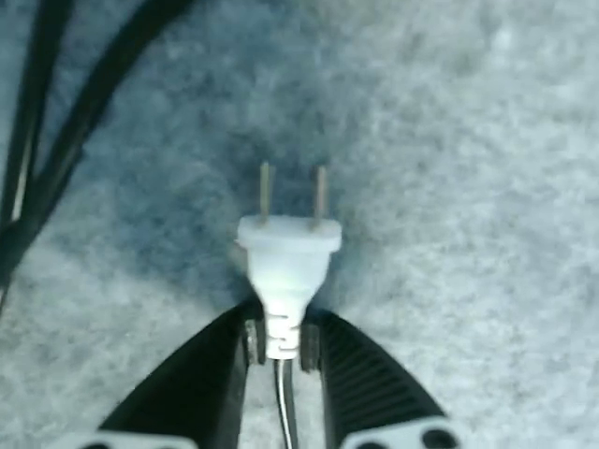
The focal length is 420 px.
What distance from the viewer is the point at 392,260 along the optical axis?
0.405ft

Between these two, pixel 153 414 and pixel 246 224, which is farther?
pixel 246 224

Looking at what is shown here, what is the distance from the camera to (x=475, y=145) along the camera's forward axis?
0.11 metres

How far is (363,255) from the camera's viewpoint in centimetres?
12.2

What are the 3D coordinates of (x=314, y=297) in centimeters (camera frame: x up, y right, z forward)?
(-2.2, 0.1, 12.5)

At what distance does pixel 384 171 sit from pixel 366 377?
0.05 m

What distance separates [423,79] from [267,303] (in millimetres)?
70

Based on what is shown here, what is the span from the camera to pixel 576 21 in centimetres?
10.4

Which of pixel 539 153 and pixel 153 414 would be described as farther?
pixel 539 153

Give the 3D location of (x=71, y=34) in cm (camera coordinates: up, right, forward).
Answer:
(4.5, -5.6, 9.9)

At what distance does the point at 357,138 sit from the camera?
11.1 cm

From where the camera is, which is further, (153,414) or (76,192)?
(76,192)

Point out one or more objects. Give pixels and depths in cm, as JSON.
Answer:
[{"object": "white two-prong plug", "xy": [285, 247], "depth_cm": 11.1}]

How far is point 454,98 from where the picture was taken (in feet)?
0.36

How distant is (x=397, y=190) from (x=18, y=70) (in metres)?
0.10

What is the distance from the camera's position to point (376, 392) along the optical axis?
0.296 feet

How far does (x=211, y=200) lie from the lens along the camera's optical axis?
11.5 cm

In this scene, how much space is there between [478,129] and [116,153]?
0.311 ft
